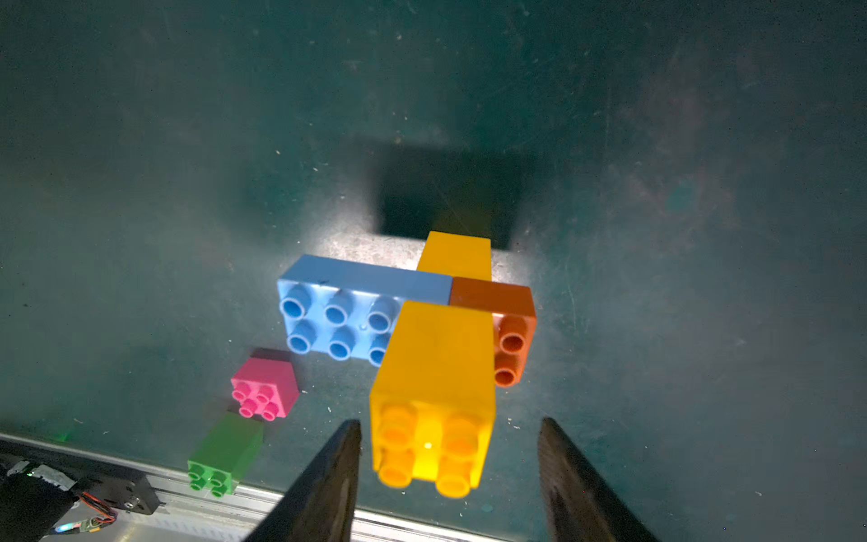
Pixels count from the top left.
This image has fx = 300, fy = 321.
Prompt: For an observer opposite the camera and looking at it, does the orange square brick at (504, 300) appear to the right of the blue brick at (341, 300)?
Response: no

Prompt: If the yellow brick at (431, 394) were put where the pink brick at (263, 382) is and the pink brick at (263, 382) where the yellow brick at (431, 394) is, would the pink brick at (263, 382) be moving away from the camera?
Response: no

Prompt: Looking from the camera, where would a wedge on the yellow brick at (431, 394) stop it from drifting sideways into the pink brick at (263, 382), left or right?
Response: left

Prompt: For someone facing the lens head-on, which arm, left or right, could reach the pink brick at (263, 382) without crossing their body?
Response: right

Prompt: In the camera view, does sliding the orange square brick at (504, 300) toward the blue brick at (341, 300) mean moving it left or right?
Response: left

